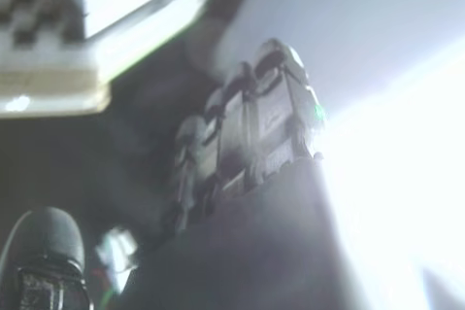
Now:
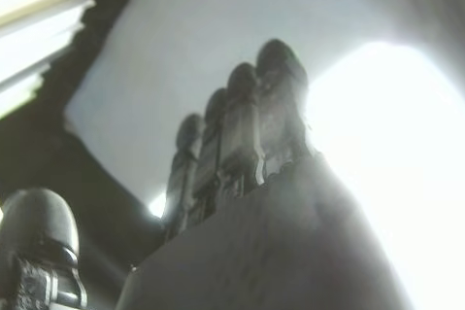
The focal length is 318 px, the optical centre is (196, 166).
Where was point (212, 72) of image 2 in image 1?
out of view
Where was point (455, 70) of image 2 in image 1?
out of view
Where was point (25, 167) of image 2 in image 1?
[173, 112]
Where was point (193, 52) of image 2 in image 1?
out of view
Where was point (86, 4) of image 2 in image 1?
out of view
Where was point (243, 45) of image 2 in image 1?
out of view
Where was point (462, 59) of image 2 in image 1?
out of view
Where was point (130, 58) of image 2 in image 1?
out of view
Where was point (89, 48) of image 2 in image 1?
out of view
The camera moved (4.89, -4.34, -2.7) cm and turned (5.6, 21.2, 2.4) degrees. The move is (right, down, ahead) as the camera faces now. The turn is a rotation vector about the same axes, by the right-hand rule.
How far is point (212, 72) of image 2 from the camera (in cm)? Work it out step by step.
Same point in image 1: out of view, so can't triangulate
Depth by eye ≈ 34.7 cm
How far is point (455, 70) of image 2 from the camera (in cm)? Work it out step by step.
Same point in image 1: out of view, so can't triangulate
Depth by eye ≈ 26.3 cm
